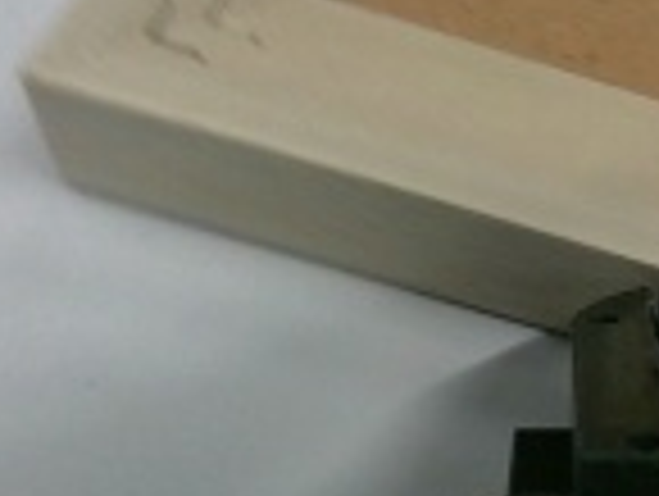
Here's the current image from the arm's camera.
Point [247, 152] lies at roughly 14.9 cm from the camera.
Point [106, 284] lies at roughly 16.0 cm from the camera.
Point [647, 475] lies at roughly 7.4 cm from the camera.
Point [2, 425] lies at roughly 14.7 cm from the camera.
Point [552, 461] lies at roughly 8.8 cm from the camera.
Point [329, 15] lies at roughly 15.9 cm from the camera.
